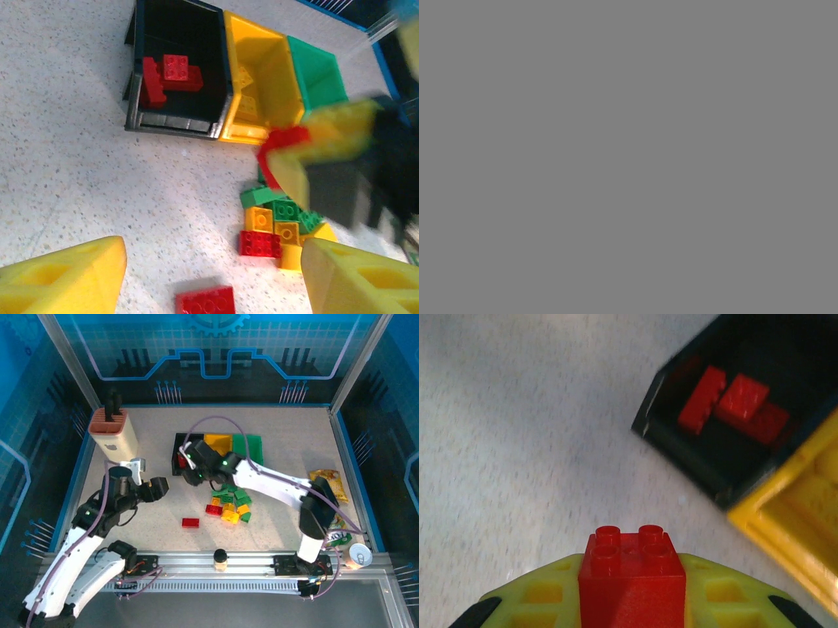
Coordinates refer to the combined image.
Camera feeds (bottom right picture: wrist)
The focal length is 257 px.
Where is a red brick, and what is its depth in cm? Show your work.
Location: (632, 572)
Edges: (579, 576), (685, 576)
Apparent span = 685 − 579 = 106 px
Real span ≈ 2.9 cm
Depth = focal length × real span / apparent span = 257 × 2.9 / 106 = 7.0 cm
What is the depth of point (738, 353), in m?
0.29
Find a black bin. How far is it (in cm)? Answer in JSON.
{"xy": [680, 455], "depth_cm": 23.4}
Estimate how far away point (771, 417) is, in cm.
24.6
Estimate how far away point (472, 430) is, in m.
0.31
